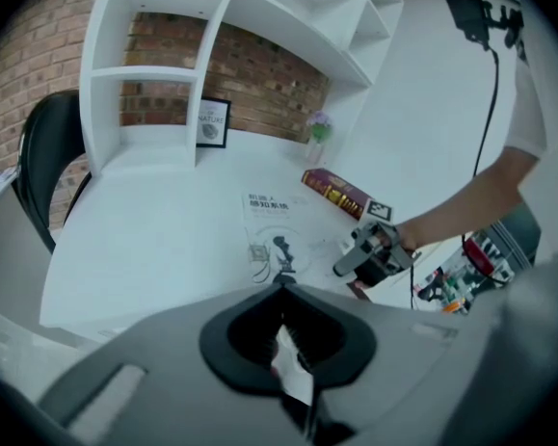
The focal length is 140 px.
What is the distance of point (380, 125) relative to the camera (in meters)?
0.55

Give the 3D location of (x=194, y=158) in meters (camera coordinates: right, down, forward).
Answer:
(-0.242, -0.181, 0.356)

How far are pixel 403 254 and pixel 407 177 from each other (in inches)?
21.72

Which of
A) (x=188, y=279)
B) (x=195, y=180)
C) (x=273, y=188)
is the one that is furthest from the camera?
(x=273, y=188)

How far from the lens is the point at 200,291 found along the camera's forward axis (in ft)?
0.54

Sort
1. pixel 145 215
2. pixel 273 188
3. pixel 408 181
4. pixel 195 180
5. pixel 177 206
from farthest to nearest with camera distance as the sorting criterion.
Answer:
1. pixel 408 181
2. pixel 273 188
3. pixel 195 180
4. pixel 177 206
5. pixel 145 215

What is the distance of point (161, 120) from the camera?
1.349 ft

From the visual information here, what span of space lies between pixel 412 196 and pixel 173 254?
0.88 m

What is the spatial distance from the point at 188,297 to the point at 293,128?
3.102ft

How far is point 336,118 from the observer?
65.7 cm

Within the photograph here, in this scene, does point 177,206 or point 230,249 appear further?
point 177,206

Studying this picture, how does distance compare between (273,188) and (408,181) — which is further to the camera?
(408,181)

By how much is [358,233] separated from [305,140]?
0.81 meters

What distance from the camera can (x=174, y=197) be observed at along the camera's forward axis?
0.26m

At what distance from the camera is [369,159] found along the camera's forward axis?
0.65 meters

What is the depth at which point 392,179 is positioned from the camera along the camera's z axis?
1.940 feet

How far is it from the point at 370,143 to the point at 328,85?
464 mm

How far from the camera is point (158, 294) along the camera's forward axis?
14.0 cm

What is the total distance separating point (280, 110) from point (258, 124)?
0.497 feet

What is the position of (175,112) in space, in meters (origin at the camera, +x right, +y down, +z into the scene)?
(-0.420, -0.442, 0.421)

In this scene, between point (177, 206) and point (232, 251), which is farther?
point (177, 206)

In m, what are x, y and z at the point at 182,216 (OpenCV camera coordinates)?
(-0.177, -0.011, 0.239)

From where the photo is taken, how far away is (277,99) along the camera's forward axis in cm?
60.8
